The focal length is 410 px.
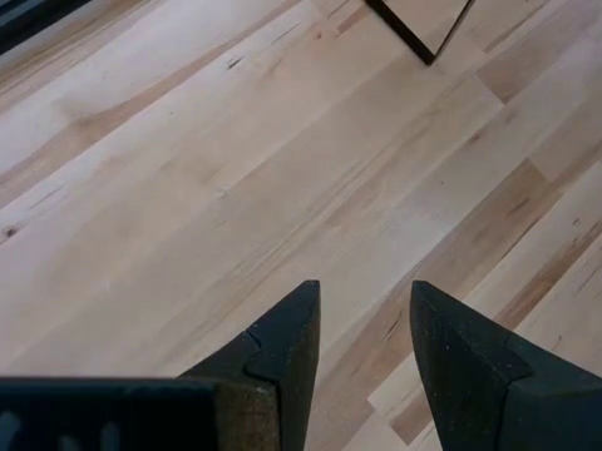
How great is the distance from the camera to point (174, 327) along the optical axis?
11.24 inches

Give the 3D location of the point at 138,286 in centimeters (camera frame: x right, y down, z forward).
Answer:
(-11.1, 4.2, 28.9)

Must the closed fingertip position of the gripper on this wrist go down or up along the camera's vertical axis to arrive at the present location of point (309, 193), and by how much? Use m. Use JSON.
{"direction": "up", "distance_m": 0.044}

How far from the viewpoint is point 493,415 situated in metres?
0.061

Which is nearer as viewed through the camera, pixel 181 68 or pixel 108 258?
pixel 108 258

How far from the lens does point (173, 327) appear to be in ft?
0.936

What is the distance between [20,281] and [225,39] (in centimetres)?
22.9

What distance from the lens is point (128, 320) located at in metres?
0.285

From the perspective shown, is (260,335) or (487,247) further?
(487,247)

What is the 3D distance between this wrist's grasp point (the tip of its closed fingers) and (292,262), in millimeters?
192

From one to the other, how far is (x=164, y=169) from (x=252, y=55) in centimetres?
11.4

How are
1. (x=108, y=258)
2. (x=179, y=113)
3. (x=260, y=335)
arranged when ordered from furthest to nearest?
(x=179, y=113) > (x=108, y=258) > (x=260, y=335)

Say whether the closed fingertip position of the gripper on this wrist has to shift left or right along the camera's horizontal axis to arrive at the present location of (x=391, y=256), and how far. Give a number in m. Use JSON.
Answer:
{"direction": "right", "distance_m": 0.050}

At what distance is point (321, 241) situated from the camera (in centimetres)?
30.2

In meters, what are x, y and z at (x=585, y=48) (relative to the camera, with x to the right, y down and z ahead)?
(0.261, -0.163, 0.351)

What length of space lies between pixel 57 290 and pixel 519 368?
0.301 m

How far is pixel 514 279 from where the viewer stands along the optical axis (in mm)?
306

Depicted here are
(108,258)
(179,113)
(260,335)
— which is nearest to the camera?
(260,335)

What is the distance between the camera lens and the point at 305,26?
335 millimetres

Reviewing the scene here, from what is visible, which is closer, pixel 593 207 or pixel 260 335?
pixel 260 335

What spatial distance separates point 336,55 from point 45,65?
0.718 ft

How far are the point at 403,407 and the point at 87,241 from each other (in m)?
0.251

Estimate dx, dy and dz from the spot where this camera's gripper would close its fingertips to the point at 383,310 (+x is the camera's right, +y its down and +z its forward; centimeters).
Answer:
(4.2, 4.2, 18.7)

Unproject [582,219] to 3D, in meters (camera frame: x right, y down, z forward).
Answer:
(0.235, -0.005, 0.319)

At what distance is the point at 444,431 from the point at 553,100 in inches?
14.00

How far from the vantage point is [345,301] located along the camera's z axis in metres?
0.295

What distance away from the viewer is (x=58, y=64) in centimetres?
31.5
